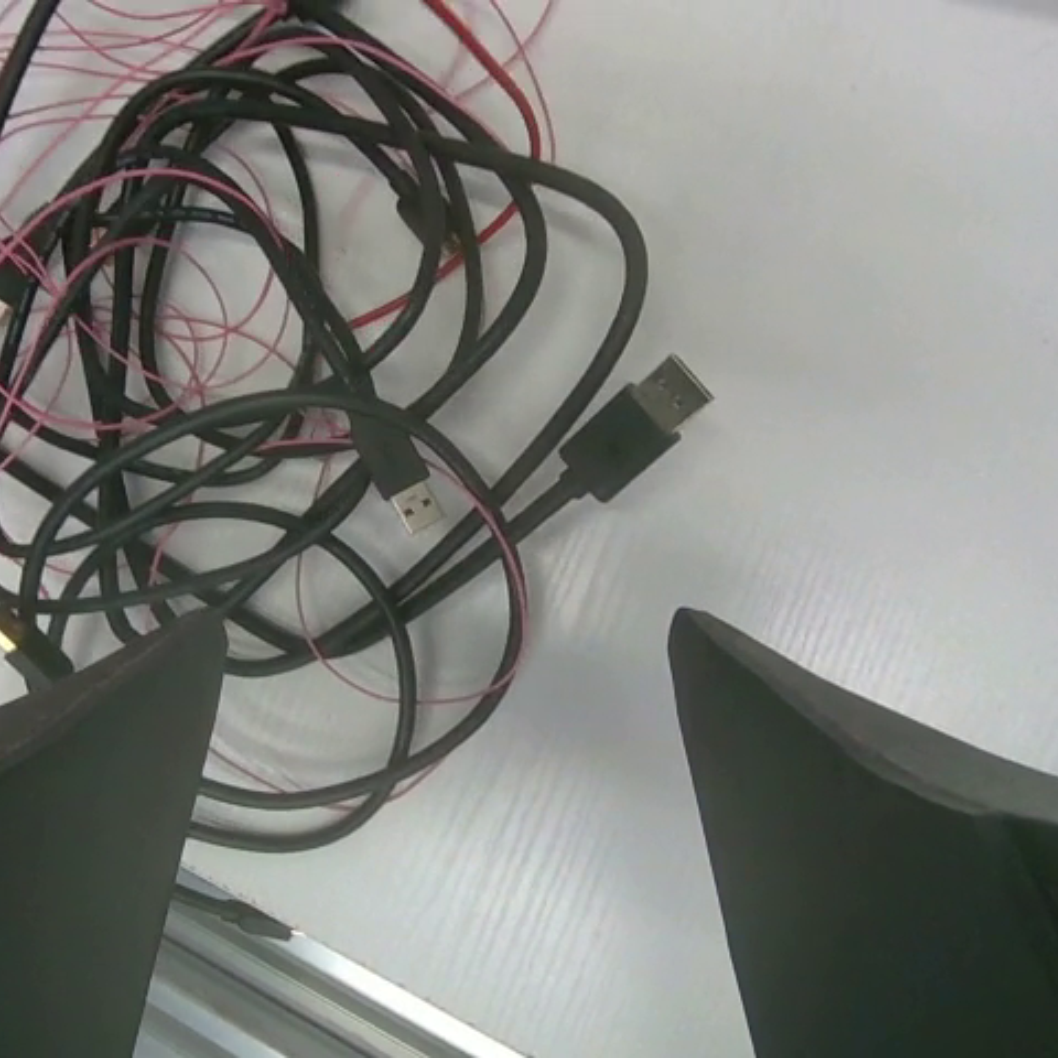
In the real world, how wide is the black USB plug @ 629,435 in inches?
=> roughly 0.8 inches
